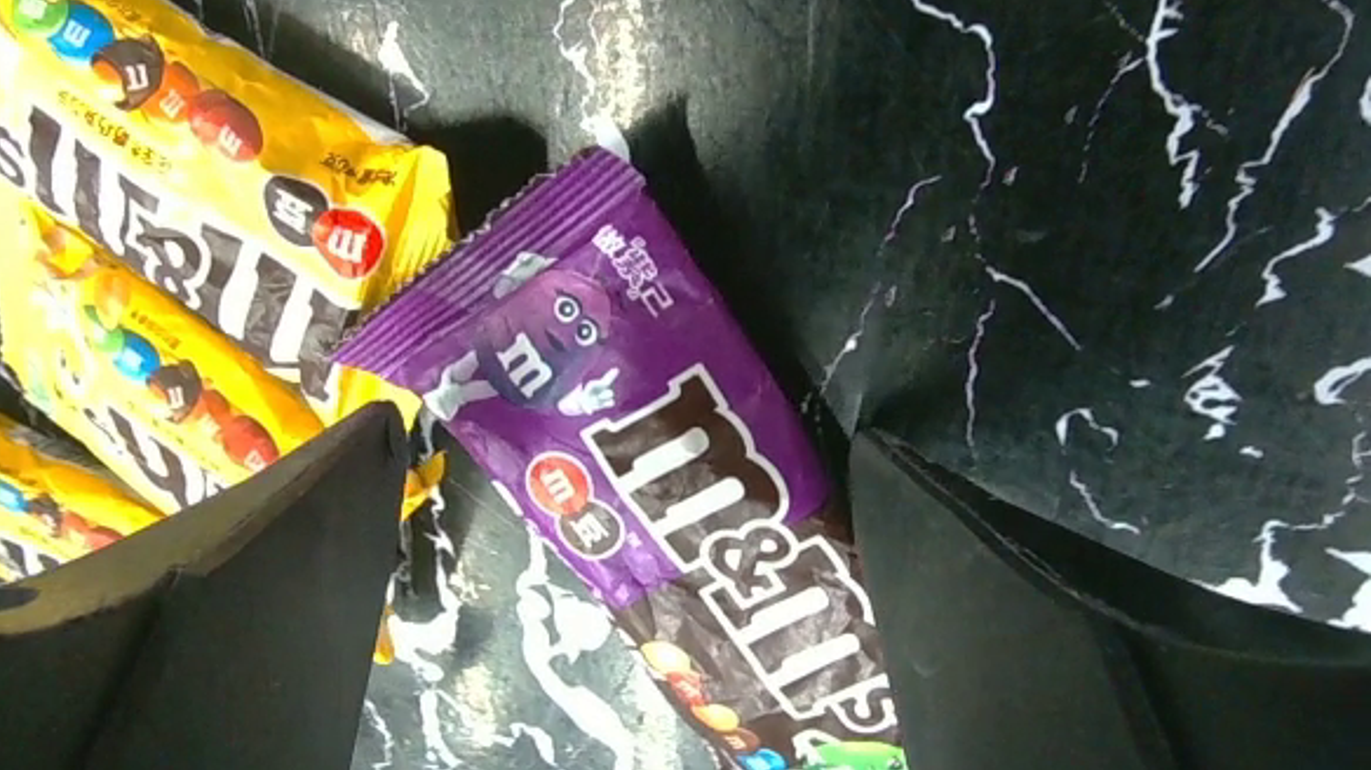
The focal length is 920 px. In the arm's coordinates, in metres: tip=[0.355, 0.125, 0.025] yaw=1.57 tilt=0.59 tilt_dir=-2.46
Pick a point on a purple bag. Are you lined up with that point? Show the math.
Purple bag: at (569, 343)
Going straight down, the gripper lands at: (618, 444)
Error right in the picture ≈ -0.003 m
Error up in the picture ≈ 0.021 m
Picture right, in the arm's axes = (cos(yaw), sin(yaw)) = (cos(1.57), sin(1.57)) = (0.001, 1.000)
Picture up, in the arm's axes = (-sin(yaw), cos(yaw)) = (-1.000, 0.001)
Move = error right × picture right + error up × picture up = -0.003 × (0.001, 1.000) + 0.021 × (-1.000, 0.001) = (-0.021, -0.003) m
New position = tip + move = (0.355, 0.125) + (-0.021, -0.003) = (0.334, 0.122) m
Length of the move = √((-0.021)² + (-0.003)²) = 0.021 m
Lined up (within 0.02 m)? 0.021 ≥ 0.02, so no
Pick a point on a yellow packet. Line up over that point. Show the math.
Yellow packet: at (278, 210)
Going straight down, the gripper lands at: (618, 444)
Error right in the picture ≈ -0.055 m
Error up in the picture ≈ 0.036 m
Picture right, in the arm's axes = (cos(yaw), sin(yaw)) = (cos(1.57), sin(1.57)) = (0.001, 1.000)
Picture up, in the arm's axes = (-sin(yaw), cos(yaw)) = (-1.000, 0.001)
Move = error right × picture right + error up × picture up = -0.055 × (0.001, 1.000) + 0.036 × (-1.000, 0.001) = (-0.036, -0.055) m
New position = tip + move = (0.355, 0.125) + (-0.036, -0.055) = (0.319, 0.070) m
Length of the move = √((-0.036)² + (-0.055)²) = 0.066 m
Lined up to begin with (within 0.02 m)? 0.066 ≥ 0.02, so no
